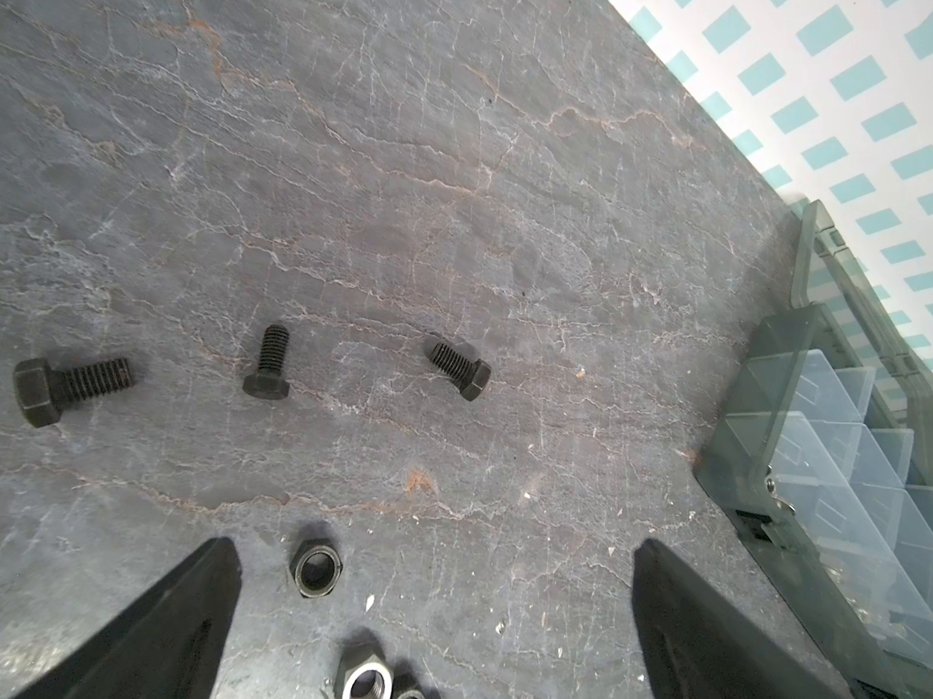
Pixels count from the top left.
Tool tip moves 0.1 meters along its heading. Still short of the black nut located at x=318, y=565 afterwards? no
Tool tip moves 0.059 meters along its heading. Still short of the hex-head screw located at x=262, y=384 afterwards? yes
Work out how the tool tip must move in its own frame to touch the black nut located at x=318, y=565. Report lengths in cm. left by 5.2 centimeters, down by 8.9 centimeters, forward by 6.4 centimeters
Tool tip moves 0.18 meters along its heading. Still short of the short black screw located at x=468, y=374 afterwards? no
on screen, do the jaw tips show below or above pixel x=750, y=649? above
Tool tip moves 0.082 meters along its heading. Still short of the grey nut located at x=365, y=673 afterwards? no
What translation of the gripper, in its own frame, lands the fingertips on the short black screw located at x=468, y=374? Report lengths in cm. right by 2.4 centimeters, down by 3.4 centimeters, forward by 13.5 centimeters
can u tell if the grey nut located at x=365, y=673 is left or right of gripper left
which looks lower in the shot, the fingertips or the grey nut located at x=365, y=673 the grey nut located at x=365, y=673
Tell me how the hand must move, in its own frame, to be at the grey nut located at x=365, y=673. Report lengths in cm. left by 3.0 centimeters, down by 13.3 centimeters, forward by 4.2 centimeters
